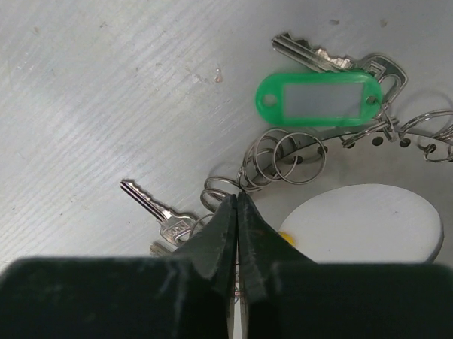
Question: What is the distance between the camera and the green-tagged key? Answer in centimeters.
Answer: 13.0 cm

Question: can u tell if the green-tagged key is left or right of gripper
Answer: right

